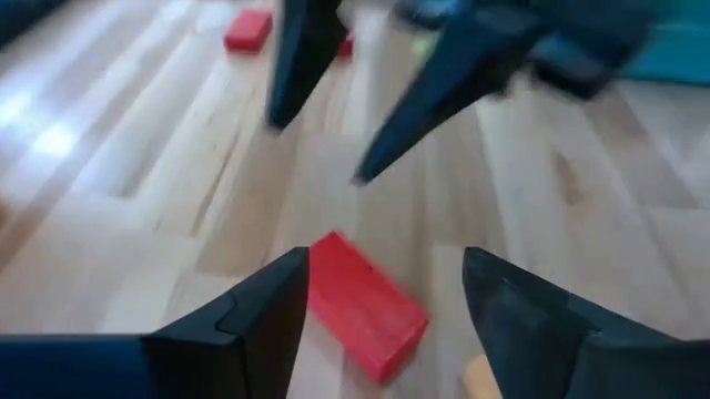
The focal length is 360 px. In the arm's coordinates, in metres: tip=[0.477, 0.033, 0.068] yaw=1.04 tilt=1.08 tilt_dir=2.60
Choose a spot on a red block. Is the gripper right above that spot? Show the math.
Red block: at (373, 319)
Going straight down, the gripper lands at: (381, 323)
Error right in the image ≈ -0.003 m
Error up in the image ≈ 0.002 m
Image right, in the arm's axes = (cos(yaw), sin(yaw)) = (cos(1.04), sin(1.04)) = (0.506, 0.862)
Image up, in the arm's axes = (-sin(yaw), cos(yaw)) = (-0.862, 0.506)
Move = error right × image right + error up × image up = -0.003 × (0.506, 0.862) + 0.002 × (-0.862, 0.506) = (-0.003, -0.002) m
Target = tip + move = (0.477, 0.033) + (-0.003, -0.002) = (0.474, 0.031) m
Distance to move = √((-0.003)² + (-0.002)²) = 0.004 m
Lined up (within 0.02 m)? 0.004 < 0.02, so yes
